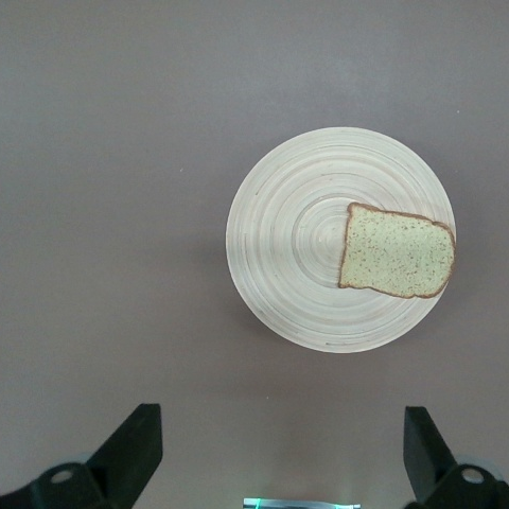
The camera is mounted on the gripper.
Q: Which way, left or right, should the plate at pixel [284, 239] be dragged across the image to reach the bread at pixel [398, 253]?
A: Right.
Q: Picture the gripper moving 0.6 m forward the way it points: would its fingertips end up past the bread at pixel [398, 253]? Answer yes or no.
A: Yes.
